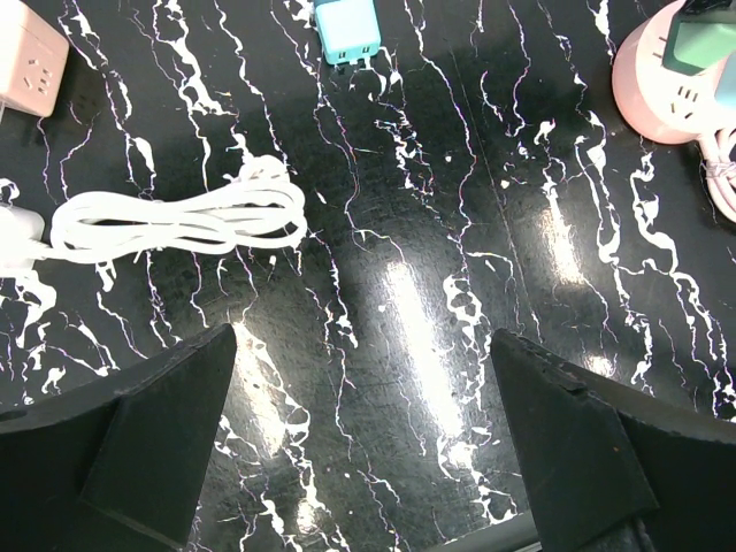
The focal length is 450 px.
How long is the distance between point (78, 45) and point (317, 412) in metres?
0.322

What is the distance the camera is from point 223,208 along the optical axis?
295 millimetres

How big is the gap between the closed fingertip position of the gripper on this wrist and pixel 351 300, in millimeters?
194

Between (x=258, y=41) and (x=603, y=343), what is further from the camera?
(x=603, y=343)

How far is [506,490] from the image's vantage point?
358mm

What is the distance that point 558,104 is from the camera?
1.154 feet

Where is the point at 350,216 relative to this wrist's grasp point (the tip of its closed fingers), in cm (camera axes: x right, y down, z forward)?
(-1.3, -6.7, 19.2)

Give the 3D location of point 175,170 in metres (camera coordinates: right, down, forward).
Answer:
(-0.144, -0.081, 0.330)

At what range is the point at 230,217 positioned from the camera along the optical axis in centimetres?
29.6

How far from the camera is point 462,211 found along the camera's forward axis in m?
0.348

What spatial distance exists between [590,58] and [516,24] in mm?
65

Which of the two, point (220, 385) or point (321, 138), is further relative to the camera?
point (321, 138)

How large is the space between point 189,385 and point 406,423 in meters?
0.263

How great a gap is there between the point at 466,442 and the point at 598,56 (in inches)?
12.76

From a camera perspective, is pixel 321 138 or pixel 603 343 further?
pixel 603 343

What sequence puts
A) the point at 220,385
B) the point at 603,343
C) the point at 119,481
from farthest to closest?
the point at 603,343, the point at 220,385, the point at 119,481

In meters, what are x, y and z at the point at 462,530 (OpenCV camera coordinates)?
(0.075, 0.201, 0.356)

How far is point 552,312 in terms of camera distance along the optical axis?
35.6cm

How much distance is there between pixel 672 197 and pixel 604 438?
0.361 metres

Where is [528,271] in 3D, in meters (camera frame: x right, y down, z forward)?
(0.125, -0.007, 0.354)

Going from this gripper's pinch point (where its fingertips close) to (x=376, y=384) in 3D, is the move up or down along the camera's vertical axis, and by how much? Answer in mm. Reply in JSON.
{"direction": "down", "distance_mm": 61}

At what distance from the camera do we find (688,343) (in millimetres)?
367

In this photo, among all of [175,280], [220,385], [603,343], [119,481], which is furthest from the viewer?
[603,343]

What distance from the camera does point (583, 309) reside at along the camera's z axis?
1.176ft

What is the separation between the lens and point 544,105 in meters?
0.351

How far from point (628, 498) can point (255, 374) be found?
29.7 centimetres

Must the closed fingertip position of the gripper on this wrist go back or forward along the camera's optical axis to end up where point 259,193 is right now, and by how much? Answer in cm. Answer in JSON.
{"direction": "forward", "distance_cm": 14.4}
